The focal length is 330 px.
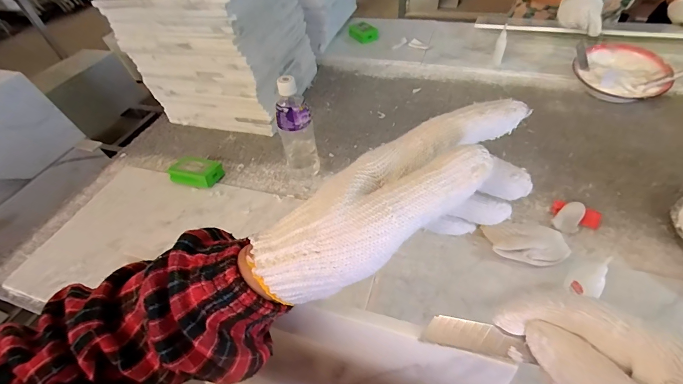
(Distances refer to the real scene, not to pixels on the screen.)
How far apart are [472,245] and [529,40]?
2.474 ft

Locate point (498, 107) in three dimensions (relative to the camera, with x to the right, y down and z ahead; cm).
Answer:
(8.6, -4.6, 18.2)

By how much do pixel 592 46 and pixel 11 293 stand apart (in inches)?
51.80

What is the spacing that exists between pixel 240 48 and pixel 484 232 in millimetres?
566

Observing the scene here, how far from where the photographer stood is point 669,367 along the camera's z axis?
155 millimetres

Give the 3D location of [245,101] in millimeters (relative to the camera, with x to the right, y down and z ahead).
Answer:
(-216, -203, 751)

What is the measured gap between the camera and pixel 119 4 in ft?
1.999

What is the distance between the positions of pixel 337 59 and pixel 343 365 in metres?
0.916

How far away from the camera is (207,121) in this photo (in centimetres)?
83.9

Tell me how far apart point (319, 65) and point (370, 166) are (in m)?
0.892

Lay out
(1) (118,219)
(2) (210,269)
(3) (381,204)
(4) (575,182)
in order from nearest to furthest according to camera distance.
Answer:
(3) (381,204), (2) (210,269), (4) (575,182), (1) (118,219)

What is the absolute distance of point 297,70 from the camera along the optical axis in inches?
34.59

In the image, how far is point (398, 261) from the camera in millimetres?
533

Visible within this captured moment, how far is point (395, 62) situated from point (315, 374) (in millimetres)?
886

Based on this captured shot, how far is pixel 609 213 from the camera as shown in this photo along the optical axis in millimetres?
573

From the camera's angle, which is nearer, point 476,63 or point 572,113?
point 572,113

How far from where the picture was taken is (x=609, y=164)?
659 millimetres

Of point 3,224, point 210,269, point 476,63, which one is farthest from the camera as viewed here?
point 3,224

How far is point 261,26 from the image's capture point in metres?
0.717

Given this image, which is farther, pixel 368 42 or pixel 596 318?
pixel 368 42

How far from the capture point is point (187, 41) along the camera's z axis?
2.152ft

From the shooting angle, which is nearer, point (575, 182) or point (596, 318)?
point (596, 318)

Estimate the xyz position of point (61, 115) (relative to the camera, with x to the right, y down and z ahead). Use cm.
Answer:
(-104.8, -28.5, 124.7)
